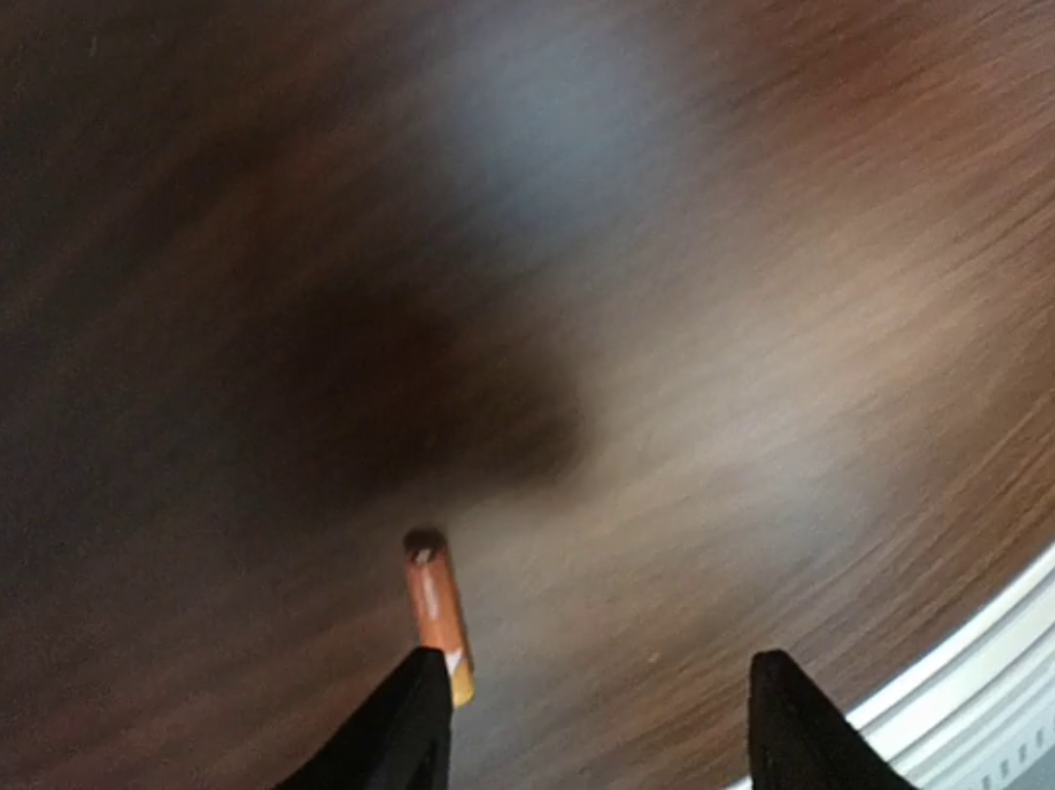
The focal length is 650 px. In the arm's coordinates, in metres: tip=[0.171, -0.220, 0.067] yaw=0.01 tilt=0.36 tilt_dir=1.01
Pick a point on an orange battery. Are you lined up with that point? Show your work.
Orange battery: pixel (431, 582)
Spot straight below the gripper: (549, 532)
Offset right in the image ≈ -0.029 m
Offset up in the image ≈ -0.009 m
Image right, in the arm's axes = (cos(yaw), sin(yaw)) = (cos(0.01), sin(0.01)) = (1.000, 0.010)
Image up, in the arm's axes = (-sin(yaw), cos(yaw)) = (-0.010, 1.000)
Move = offset right * image right + offset up * image up = -0.029 * (1.000, 0.010) + (-0.009) * (-0.010, 1.000) = (-0.029, -0.009) m
Target = tip + move = (0.171, -0.220) + (-0.029, -0.009) = (0.142, -0.229) m
Distance to move = sqrt((-0.029)^2 + (-0.009)^2) = 0.030 m
Lined up (within 0.02 m)? 0.030 >= 0.02, so no
